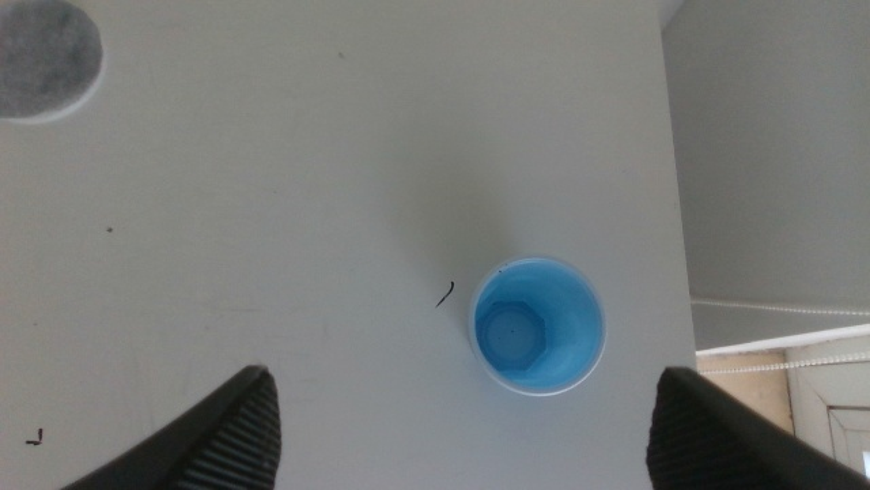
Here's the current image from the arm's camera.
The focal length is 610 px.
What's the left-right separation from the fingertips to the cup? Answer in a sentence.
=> The horizontal offset in the image from the tool tip to the cup is 2.3in right.
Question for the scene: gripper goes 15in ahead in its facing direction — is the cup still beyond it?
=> Nope
